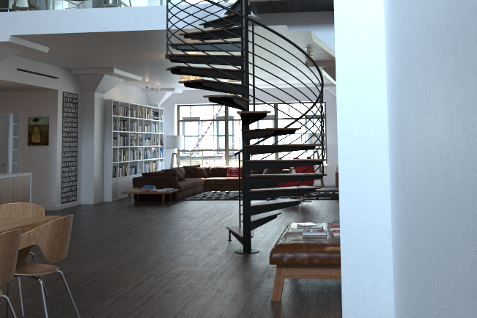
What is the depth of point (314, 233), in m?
6.161
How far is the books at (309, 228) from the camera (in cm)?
644.6
